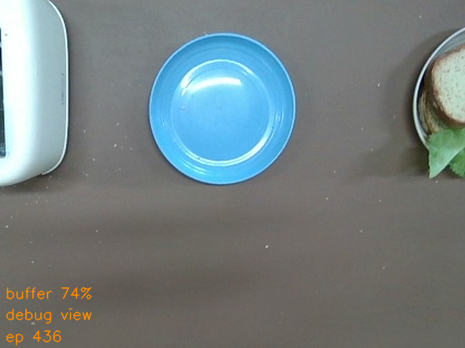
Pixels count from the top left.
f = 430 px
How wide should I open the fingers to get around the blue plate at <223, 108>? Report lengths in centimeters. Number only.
19.9
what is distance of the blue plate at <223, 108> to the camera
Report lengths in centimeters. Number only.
59.3
